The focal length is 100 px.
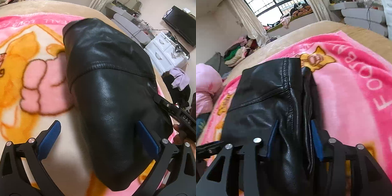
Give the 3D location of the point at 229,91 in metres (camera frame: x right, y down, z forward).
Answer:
(-0.509, -0.054, 0.644)

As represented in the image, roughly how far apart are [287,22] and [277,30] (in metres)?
0.384

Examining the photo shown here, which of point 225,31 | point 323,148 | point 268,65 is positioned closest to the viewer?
point 323,148

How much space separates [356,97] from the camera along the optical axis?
0.534 feet

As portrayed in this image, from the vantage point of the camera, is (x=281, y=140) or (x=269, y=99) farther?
(x=269, y=99)

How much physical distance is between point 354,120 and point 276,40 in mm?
1510

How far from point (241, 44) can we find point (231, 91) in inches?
71.36

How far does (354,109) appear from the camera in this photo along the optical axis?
0.151 m

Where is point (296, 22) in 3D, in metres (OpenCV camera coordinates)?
(0.055, -2.000, 2.043)

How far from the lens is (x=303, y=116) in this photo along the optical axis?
133 mm

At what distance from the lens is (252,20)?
180.5 cm

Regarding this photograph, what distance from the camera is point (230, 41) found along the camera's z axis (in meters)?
2.181

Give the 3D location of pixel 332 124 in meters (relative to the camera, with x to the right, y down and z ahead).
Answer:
(0.065, 0.045, 0.152)

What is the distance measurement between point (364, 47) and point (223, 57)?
2537mm

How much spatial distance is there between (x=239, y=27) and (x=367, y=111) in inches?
126.93

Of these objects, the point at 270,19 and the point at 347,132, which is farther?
the point at 270,19

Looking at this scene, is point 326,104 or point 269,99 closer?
point 269,99

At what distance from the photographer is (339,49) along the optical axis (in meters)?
0.265

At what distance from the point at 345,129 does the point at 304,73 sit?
134mm

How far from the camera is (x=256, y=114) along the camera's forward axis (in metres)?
0.148

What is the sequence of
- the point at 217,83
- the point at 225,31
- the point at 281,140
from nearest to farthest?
the point at 281,140
the point at 217,83
the point at 225,31

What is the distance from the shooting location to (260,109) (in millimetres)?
152

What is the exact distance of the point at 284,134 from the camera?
0.114m
